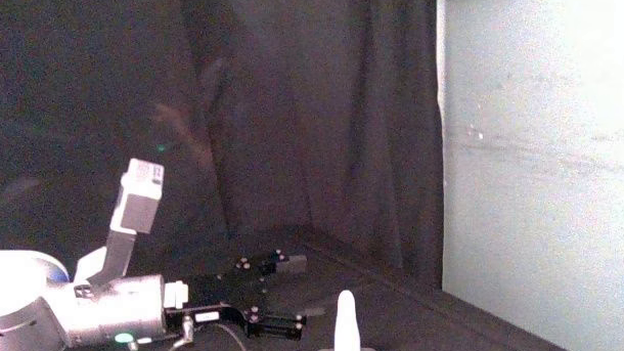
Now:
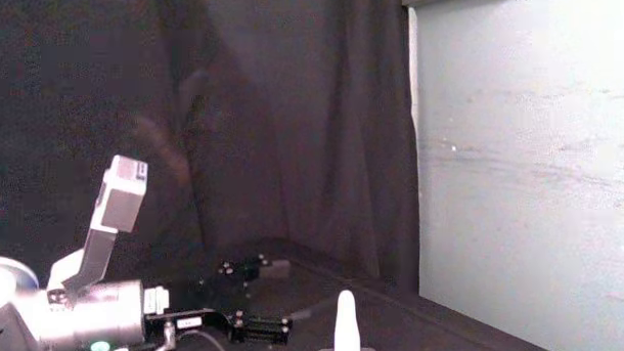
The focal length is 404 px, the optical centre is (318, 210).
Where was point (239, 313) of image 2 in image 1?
[255, 309]
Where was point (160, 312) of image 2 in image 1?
[179, 306]
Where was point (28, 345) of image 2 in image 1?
[59, 334]
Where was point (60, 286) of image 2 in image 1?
[86, 282]
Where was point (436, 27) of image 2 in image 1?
[465, 8]
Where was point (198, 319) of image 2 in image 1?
[216, 314]
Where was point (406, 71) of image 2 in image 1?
[433, 55]
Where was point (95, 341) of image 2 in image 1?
[119, 333]
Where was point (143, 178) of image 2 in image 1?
[159, 182]
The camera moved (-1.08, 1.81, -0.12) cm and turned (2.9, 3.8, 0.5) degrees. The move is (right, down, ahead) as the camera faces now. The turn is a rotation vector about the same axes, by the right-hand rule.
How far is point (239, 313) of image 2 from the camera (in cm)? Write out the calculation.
Match in image 1: (255, 309)
Lens distortion: small
Without the rotation = (255, 309) rotated by (-2.9, -3.8, -0.5) degrees = (227, 333)
Disparity in y = 333 - 313 = 20 px
Pixels from centre = 333 - 210 = 123 px
Depth = (focal length * move down - pixels from centre * move ahead) / disparity = (404 * 1.81 - 123 * (-0.12)) / 20 = (731.24 - (-14.76)) / 20 = 746 / 20 = 37.3 cm
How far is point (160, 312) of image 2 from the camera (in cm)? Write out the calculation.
Match in image 1: (179, 306)
Lens distortion: small
Without the rotation = (179, 306) rotated by (-2.9, -3.8, -0.5) degrees = (147, 332)
Disparity in y = 332 - 312 = 20 px
Pixels from centre = 332 - 210 = 122 px
Depth = (focal length * move down - pixels from centre * move ahead) / disparity = (404 * 1.81 - 122 * (-0.12)) / 20 = (731.24 - (-14.64)) / 20 = 745.88 / 20 = 37.3 cm
